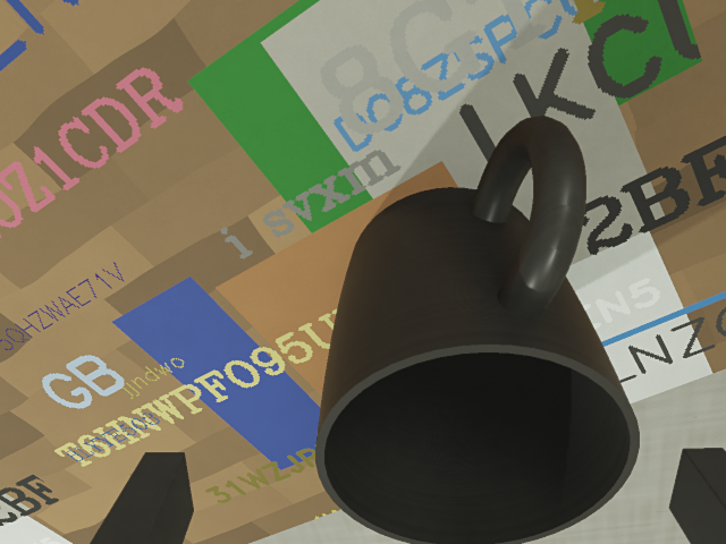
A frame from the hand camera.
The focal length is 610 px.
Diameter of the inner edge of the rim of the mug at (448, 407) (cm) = 6.7
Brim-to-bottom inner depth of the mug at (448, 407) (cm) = 7.0
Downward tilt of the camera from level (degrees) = 54
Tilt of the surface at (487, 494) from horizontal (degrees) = 89
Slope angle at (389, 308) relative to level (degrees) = 88
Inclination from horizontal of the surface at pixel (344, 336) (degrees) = 88
